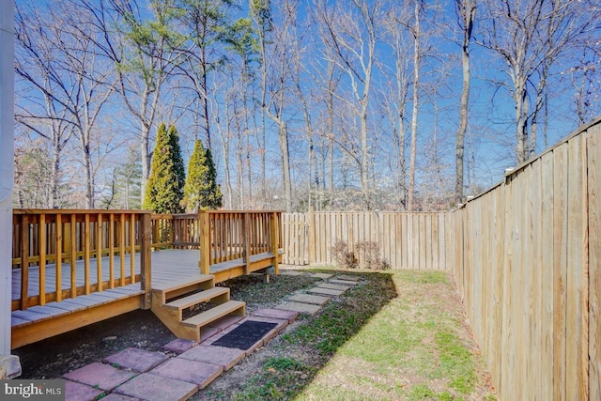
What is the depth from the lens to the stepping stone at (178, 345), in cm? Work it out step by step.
Opposite edges: (163, 348), (196, 343)
Physical size parallel to the image plane: about 33.7 cm
Size in pixels = sqrt((196 - 163)^2 + (348 - 343)^2) = 33 px
Focal length: about 320 px
Distance = focal length * physical size / size in pixels = 320 * 33.7 / 33 = 326.8 cm
